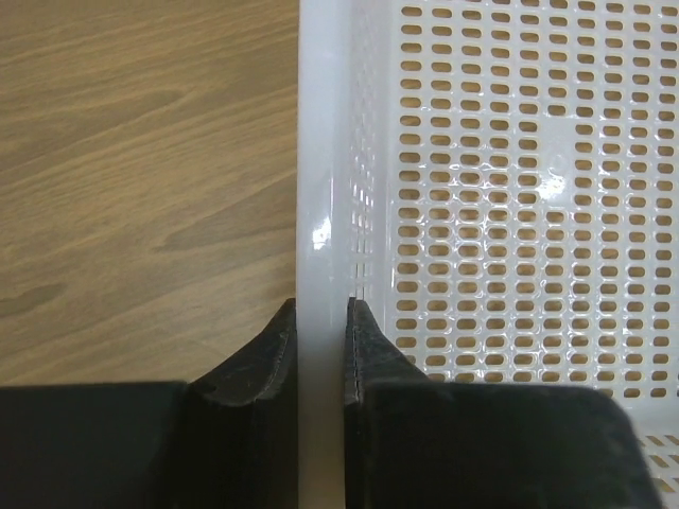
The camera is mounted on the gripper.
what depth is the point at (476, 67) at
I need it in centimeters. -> 20.8 centimetres.
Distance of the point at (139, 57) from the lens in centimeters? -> 20.9 centimetres.
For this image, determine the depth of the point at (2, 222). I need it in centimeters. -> 20.5 centimetres.
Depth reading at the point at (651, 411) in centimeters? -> 21.8 centimetres.
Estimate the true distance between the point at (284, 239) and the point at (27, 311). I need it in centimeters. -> 13.4 centimetres.
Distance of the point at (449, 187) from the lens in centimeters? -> 20.9 centimetres.
